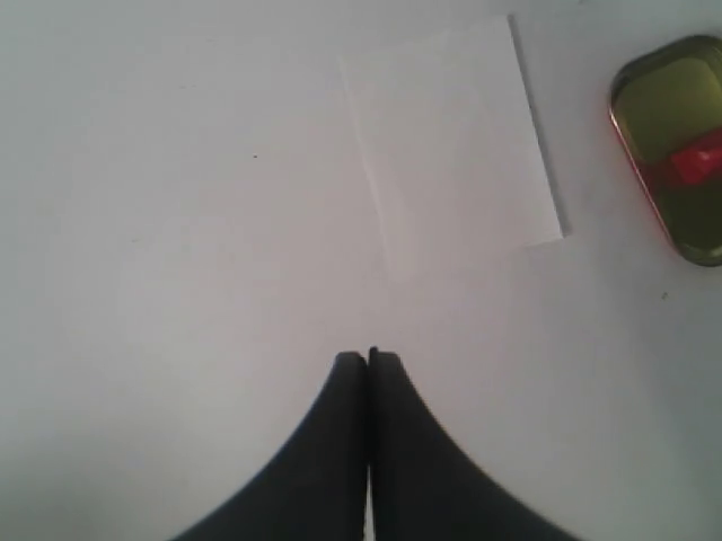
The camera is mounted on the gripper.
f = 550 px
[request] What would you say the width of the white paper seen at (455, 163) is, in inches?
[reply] 4.1 in
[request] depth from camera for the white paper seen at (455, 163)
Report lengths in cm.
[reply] 34.1 cm
